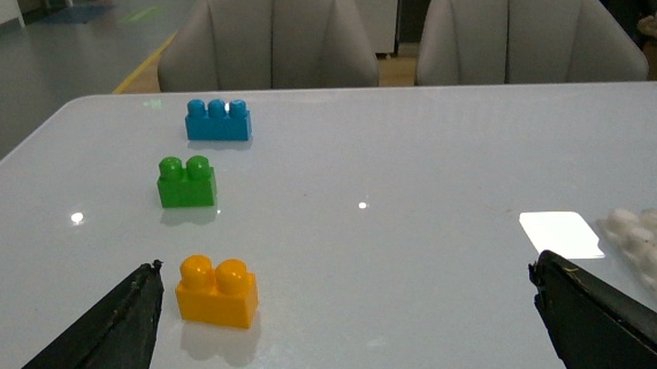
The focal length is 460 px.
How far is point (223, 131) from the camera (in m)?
0.700
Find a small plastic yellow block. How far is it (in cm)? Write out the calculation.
Position in the image: (221, 296)
Opposite edges: (178, 286), (256, 295)
Span in the image = sqrt((256 - 178)**2 + (295 - 286)**2) = 79 px
True span ~ 6.8 cm
Distance from the camera = focal length * true span / span in the image = 460 * 6.8 / 79 = 39.6 cm
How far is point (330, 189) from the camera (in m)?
0.590
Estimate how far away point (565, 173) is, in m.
0.601
